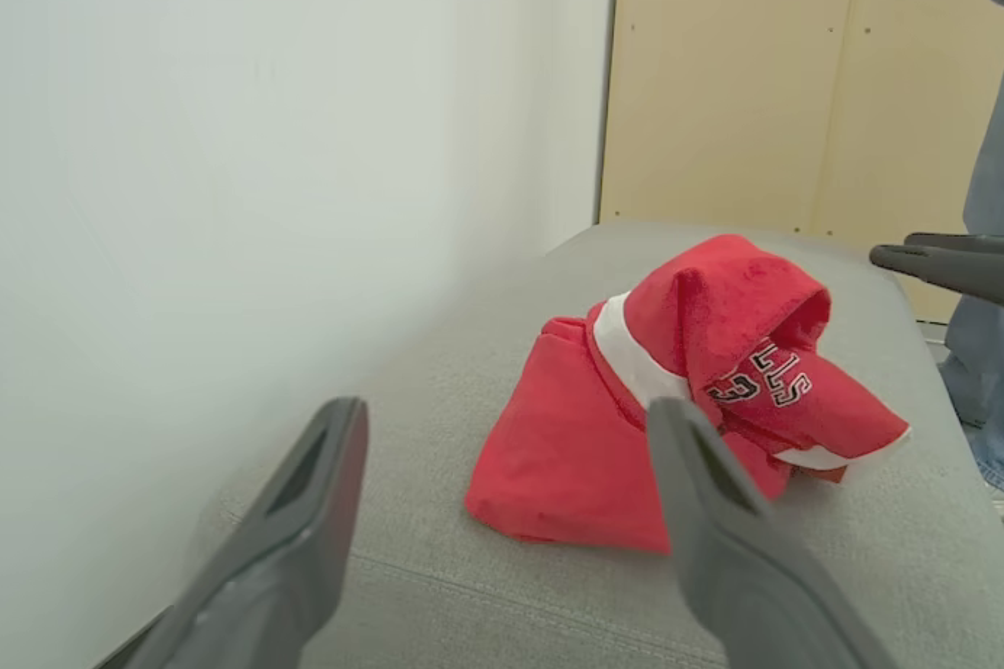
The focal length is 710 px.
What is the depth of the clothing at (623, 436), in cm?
42.4
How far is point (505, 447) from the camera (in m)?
0.46
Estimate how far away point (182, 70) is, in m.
0.71
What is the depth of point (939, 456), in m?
0.55
